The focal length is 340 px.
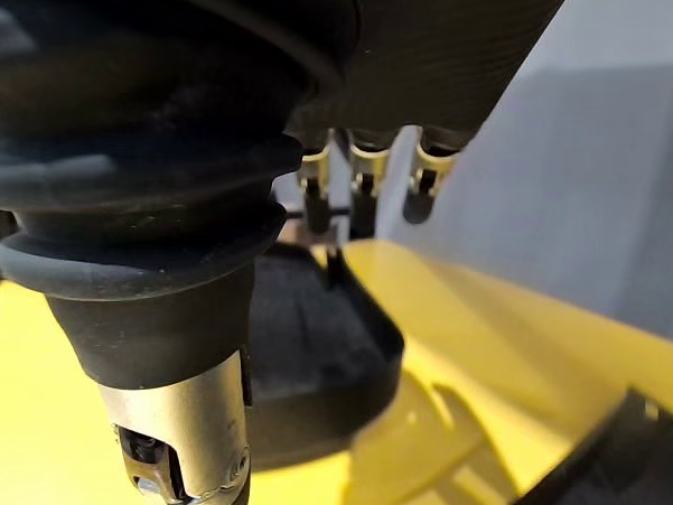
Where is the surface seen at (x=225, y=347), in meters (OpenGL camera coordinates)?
(-0.022, -0.019, -0.065)

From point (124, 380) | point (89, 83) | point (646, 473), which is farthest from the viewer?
point (646, 473)

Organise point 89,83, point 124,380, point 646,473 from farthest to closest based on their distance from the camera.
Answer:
point 646,473 > point 124,380 > point 89,83

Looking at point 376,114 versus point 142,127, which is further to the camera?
point 376,114

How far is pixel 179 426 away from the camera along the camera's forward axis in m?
0.065

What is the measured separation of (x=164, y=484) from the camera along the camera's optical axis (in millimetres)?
68

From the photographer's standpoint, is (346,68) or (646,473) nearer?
(346,68)

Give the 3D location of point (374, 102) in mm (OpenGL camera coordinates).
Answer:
(8, 32, -75)

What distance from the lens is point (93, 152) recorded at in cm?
4.0

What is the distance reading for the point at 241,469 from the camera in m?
0.080

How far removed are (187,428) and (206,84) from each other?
0.062m

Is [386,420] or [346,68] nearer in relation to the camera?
[346,68]

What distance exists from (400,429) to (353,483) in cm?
4.9

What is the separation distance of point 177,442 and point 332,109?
0.077m

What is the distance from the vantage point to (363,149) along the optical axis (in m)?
0.123

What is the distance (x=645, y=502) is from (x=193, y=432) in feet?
0.695

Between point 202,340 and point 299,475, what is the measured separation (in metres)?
0.160

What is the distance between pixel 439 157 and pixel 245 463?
0.349 ft

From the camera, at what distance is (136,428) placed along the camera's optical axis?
63 mm

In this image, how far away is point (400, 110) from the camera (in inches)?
3.02

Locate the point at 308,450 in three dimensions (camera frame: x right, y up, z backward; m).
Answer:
(-0.016, -0.115, -0.192)

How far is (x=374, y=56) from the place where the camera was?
6.2 centimetres

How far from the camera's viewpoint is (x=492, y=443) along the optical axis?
0.680 feet
